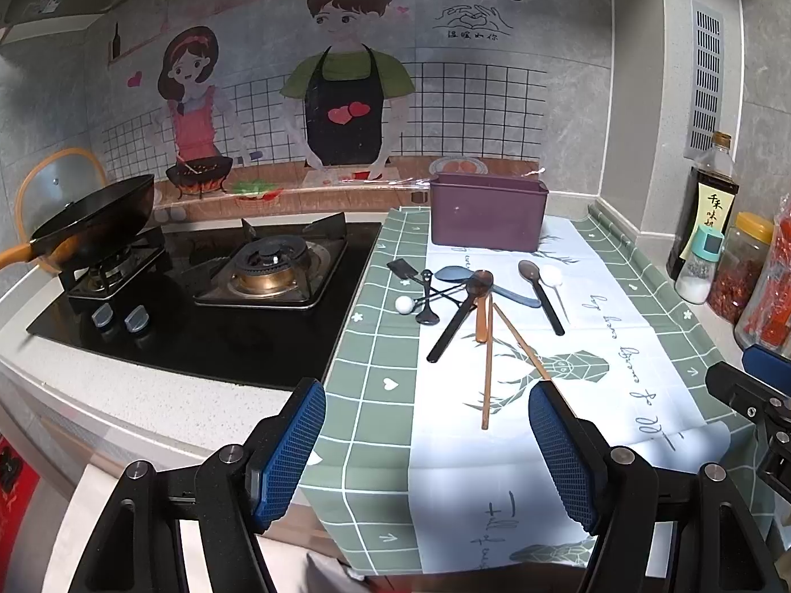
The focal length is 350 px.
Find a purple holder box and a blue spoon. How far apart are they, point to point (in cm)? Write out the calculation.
Purple holder box: pixel (495, 212), depth ≈ 53.3 cm
Blue spoon: pixel (454, 274), depth ≈ 47.9 cm
Gap across the image ≈ 12.2 cm
Depth gap = 53.3 − 47.9 = 5.4 cm
Total distance = √(gap across the image² + depth gap²) = √(12.2² + 5.4²) = 13.3 cm
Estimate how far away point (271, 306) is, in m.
0.421
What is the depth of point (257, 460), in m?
0.069
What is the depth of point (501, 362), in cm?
34.9
